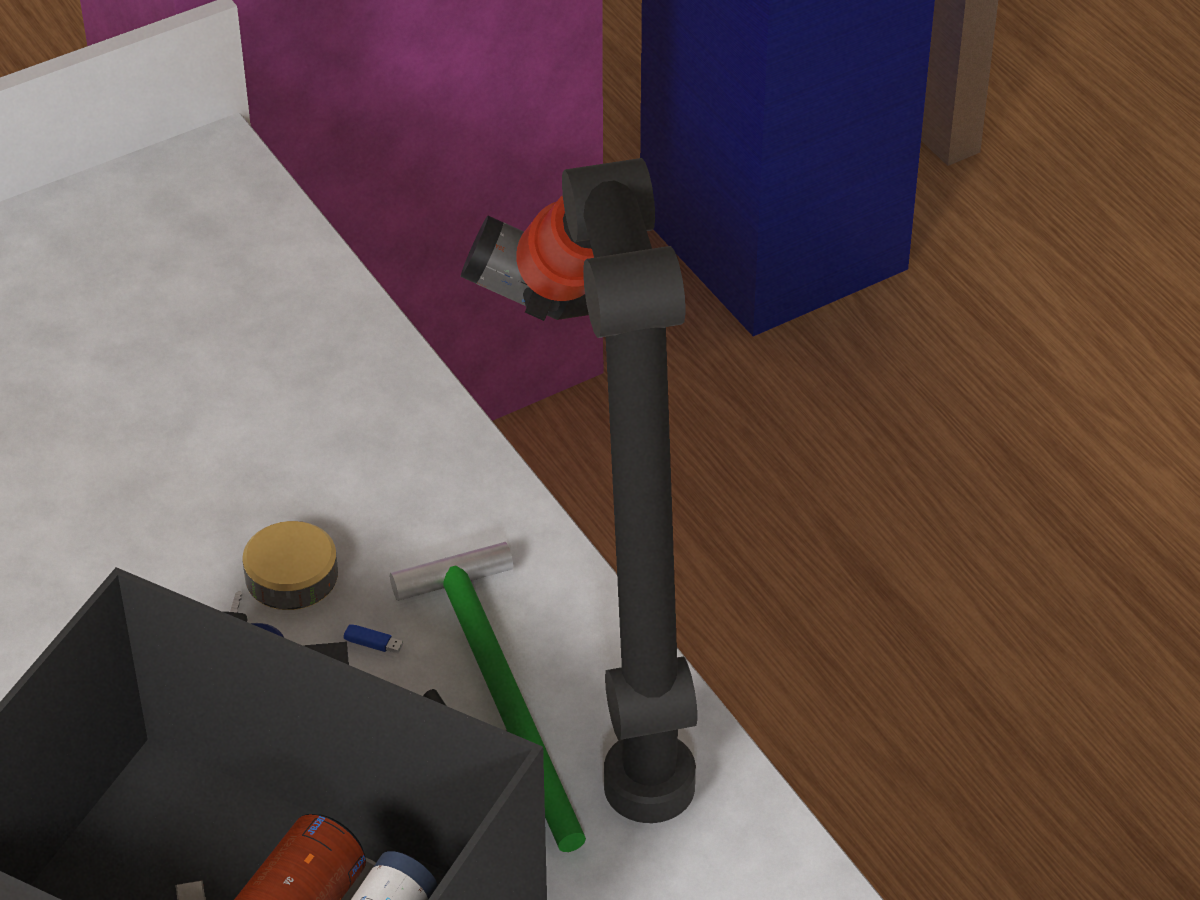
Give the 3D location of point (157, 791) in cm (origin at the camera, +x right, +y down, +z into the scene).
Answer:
(-38.0, 29.3, 254.1)

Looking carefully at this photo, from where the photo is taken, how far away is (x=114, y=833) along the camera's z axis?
2510 mm

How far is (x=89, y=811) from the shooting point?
2.526m

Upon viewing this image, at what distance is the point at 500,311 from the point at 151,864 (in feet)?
5.335

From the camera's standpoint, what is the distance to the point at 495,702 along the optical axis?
102.09 inches

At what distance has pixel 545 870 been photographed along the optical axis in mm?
2415

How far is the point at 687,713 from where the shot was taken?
2435mm

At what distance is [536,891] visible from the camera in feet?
7.914

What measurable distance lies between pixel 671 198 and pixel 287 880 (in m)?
2.182

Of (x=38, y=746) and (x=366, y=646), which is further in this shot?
(x=366, y=646)

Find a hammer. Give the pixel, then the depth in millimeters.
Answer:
[492,662], 2611 millimeters

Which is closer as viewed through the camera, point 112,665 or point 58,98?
point 112,665

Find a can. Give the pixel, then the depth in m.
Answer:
(290, 565), 2.678 m

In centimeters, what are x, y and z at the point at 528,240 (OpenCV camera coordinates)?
(-6.1, -18.0, 254.3)

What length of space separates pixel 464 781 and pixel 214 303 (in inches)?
30.49

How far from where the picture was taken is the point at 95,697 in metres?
2.463

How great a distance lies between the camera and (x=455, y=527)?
275.7 centimetres

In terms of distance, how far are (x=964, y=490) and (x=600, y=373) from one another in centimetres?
54.6

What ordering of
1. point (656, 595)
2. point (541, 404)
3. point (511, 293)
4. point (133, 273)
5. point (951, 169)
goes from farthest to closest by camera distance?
point (951, 169), point (541, 404), point (133, 273), point (511, 293), point (656, 595)
